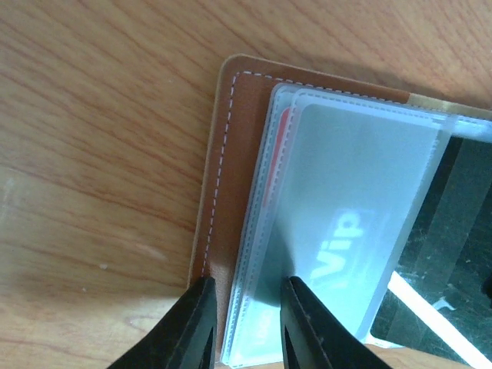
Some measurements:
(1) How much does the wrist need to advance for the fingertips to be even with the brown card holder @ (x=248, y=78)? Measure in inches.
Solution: The brown card holder @ (x=248, y=78): 0.3 inches.
